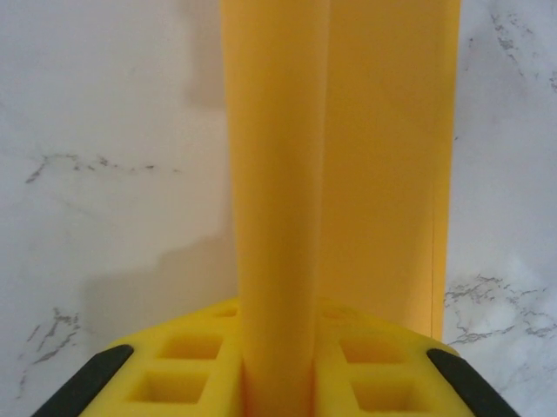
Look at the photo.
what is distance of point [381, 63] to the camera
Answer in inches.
4
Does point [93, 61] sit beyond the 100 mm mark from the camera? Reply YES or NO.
NO.
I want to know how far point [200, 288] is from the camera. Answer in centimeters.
9
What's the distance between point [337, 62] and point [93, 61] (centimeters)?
5
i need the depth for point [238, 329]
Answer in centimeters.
7
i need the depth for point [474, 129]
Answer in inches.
4
